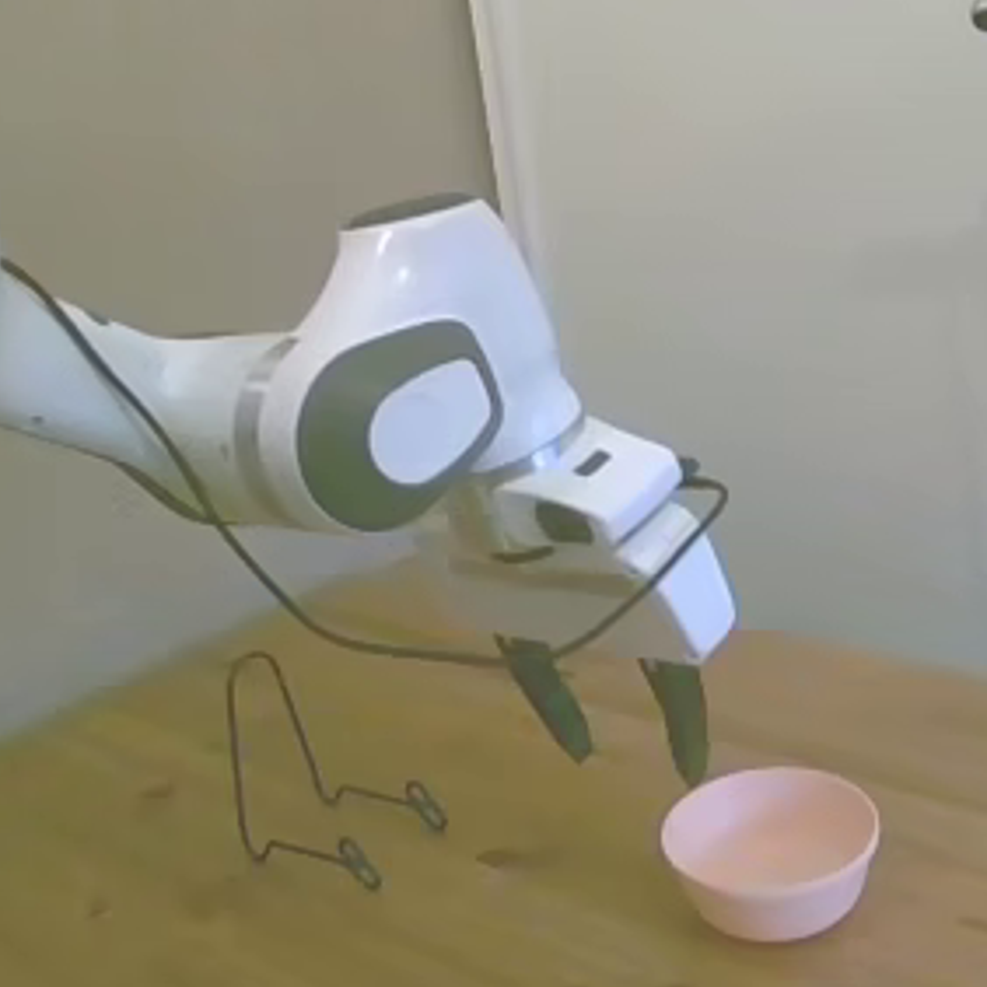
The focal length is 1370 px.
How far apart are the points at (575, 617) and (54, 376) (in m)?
0.29
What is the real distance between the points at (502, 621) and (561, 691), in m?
0.06
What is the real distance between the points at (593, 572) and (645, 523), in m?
0.05
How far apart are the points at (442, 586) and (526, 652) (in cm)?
6.2
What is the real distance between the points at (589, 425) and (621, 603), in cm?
9.3
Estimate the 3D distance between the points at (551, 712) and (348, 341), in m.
0.30
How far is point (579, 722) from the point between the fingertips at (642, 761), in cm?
4.6
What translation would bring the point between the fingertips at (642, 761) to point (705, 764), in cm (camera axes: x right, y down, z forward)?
3.4, -0.7, -3.3
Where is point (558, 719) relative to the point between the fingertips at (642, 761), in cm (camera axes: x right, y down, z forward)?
-4.9, -2.2, 1.1
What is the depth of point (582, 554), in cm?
68.4
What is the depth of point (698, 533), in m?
0.69
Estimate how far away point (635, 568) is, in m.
0.67
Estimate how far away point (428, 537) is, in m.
0.78
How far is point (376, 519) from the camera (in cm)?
60.9
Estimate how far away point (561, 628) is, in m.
0.74
